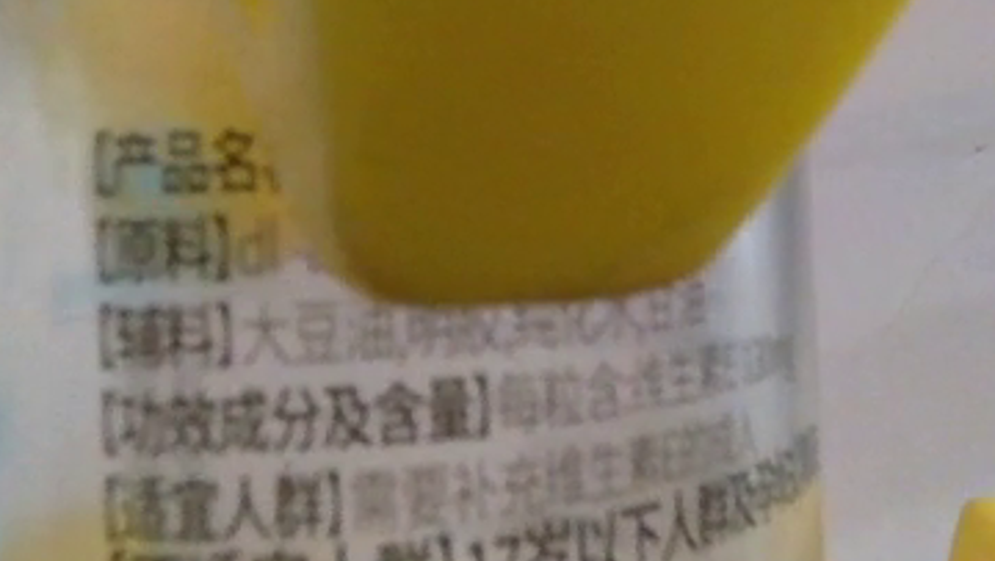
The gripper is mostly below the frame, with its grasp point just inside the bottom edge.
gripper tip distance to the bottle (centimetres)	5.9
